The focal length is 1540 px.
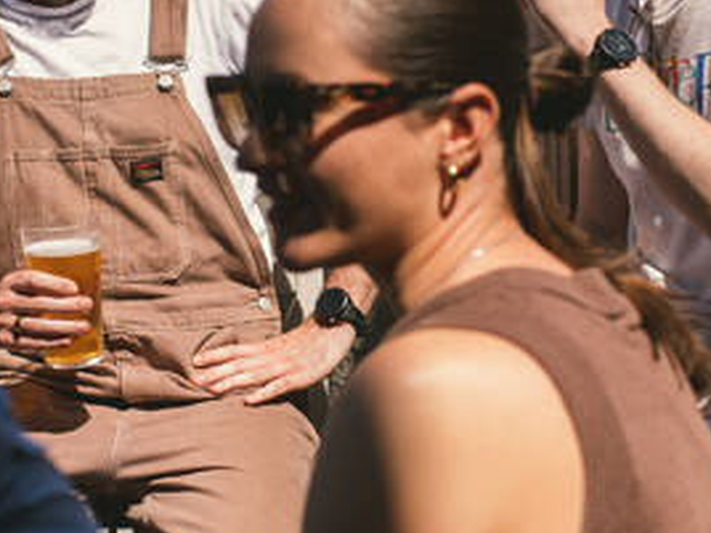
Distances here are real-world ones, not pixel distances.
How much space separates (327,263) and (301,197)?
0.09 metres

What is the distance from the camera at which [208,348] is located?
3.03 m

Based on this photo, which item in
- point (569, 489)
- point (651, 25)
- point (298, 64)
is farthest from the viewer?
point (651, 25)

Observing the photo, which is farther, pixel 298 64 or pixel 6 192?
pixel 6 192

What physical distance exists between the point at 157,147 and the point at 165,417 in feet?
1.83

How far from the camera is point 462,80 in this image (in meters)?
1.66

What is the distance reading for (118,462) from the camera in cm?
286

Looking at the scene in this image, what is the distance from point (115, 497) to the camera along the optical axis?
2.89m

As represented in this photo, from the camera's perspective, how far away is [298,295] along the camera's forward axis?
11.5ft

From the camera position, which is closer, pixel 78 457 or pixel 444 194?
pixel 444 194

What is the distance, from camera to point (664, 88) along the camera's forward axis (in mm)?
2465

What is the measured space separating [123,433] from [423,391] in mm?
1584

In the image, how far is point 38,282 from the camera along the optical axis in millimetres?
2733

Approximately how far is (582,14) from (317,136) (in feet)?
3.19

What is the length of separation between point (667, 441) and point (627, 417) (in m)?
0.07

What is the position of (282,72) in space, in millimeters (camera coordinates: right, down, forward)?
(-80, -212, 1688)

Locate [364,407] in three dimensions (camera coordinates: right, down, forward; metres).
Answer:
(0.01, 0.13, 1.41)

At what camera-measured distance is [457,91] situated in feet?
5.43

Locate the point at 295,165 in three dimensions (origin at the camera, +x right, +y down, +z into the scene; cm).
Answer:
(-7, -11, 171)

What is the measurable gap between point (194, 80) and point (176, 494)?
879 millimetres

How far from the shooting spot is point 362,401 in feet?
4.65

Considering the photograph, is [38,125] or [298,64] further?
[38,125]

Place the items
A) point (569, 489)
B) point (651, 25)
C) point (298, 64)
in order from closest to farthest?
point (569, 489)
point (298, 64)
point (651, 25)
